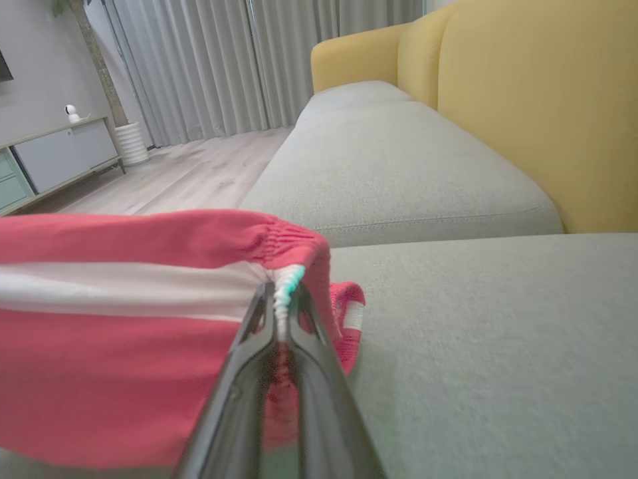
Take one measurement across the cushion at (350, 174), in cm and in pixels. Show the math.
Actual span ≈ 50.7 cm
Edges: (257, 180), (512, 165)
Apparent span = sqrt((512 - 257)^2 + (180 - 165)^2) = 255 px
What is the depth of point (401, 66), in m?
2.098
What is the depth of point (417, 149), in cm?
68.8
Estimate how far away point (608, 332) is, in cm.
21.3
